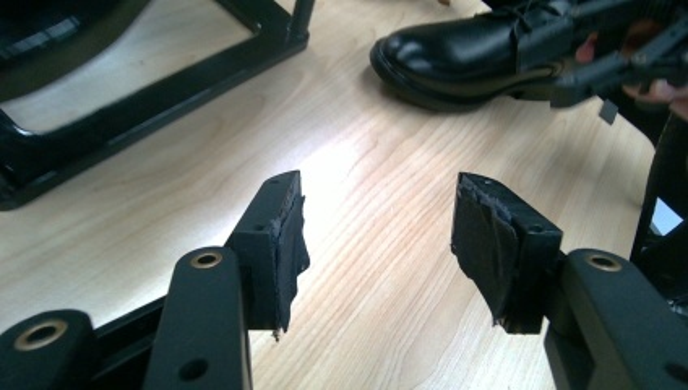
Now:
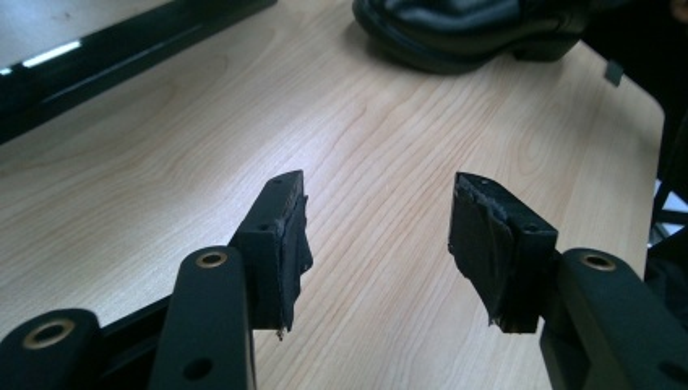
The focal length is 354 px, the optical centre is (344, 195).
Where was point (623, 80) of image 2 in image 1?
[618, 118]
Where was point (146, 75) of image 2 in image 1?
[200, 111]
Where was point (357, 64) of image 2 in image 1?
[372, 103]
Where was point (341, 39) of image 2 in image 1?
[359, 81]
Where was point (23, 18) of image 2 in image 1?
[111, 65]
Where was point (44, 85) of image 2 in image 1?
[127, 120]
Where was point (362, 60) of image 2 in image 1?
[376, 100]
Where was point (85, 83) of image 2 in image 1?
[155, 119]
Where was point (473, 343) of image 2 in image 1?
[457, 346]
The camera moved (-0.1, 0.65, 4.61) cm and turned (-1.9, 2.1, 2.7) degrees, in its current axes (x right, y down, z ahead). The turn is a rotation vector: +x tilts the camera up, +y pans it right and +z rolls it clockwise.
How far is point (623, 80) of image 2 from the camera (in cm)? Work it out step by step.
Match in image 1: (618, 118)
Lens distortion: small
Without the rotation = (618, 118) rotated by (1.9, -2.1, -2.7) degrees = (596, 96)
Shift in x = 596 − 623 = -27 px
Pixels from centre = 596 − 344 = 252 px
Depth = (focal length × move right − pixels from centre × move ahead) / shift = (354 × (-0.1) − 252 × 4.61) / (-27) = (-35.4 − 1161.72) / (-27) = -1197.12 / (-27) = 44.3 cm
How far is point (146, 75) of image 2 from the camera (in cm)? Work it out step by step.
Match in image 1: (200, 111)
Lens distortion: small
Without the rotation = (200, 111) rotated by (1.9, -2.1, -2.7) degrees = (179, 104)
Shift in x = 179 − 146 = 33 px
Pixels from centre = 179 − 344 = -165 px
Depth = (focal length × move right − pixels from centre × move ahead) / shift = (354 × (-0.1) − (-165) × 4.61) / 33 = (-35.4 − (-760.65)) / 33 = 725.25 / 33 = 22.0 cm
